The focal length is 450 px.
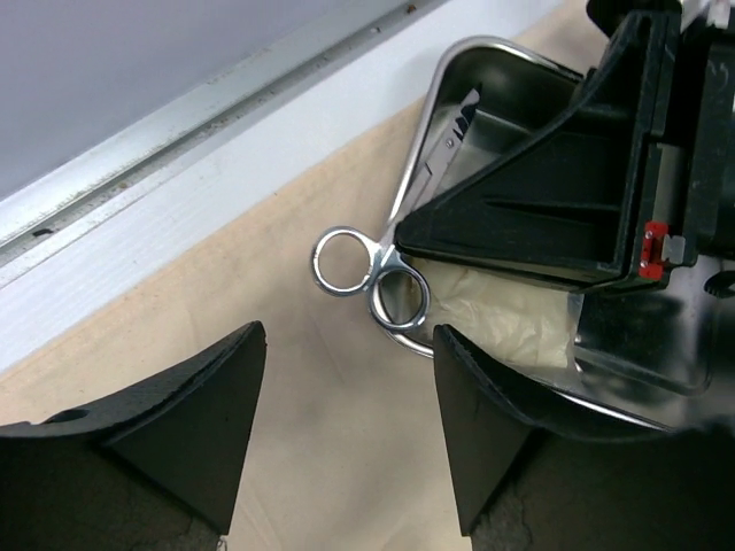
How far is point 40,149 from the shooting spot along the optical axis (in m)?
0.209

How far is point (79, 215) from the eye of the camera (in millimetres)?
225

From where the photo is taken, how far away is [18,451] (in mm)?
45

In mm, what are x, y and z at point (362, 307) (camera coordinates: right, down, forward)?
(-1, 13, 224)

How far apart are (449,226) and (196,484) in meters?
0.127

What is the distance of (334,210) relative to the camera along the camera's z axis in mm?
232

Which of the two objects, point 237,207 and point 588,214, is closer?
point 588,214

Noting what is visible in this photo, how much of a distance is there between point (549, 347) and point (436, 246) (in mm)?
93

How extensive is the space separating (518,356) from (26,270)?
240 millimetres

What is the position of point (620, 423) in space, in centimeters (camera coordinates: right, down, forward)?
(4.1, 2.3, 7.1)

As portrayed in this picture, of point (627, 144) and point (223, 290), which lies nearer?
point (627, 144)

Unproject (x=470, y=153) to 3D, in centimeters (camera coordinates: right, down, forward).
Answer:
(5.8, -7.1, 25.0)

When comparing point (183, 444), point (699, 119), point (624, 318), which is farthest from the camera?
point (624, 318)

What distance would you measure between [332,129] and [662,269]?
171mm

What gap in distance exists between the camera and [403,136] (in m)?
0.249

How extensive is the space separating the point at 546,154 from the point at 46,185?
0.236 metres

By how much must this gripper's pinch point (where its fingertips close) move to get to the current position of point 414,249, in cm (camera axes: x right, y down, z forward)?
(2.5, -3.0, 3.3)

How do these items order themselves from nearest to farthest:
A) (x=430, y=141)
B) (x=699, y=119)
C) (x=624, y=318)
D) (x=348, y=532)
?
1. (x=699, y=119)
2. (x=348, y=532)
3. (x=430, y=141)
4. (x=624, y=318)

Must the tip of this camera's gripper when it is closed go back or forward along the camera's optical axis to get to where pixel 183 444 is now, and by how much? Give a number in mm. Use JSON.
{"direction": "back", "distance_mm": 65}

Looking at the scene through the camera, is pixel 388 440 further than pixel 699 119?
Yes

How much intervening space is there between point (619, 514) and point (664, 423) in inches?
9.40

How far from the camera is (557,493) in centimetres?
5.5

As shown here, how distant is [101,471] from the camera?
5.9 centimetres

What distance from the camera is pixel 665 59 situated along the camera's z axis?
0.156 meters

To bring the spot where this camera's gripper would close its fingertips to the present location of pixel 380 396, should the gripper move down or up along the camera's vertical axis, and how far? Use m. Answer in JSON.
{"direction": "down", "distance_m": 0.038}

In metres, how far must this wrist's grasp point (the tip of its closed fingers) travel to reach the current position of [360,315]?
0.074

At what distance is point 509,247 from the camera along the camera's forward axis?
172 mm
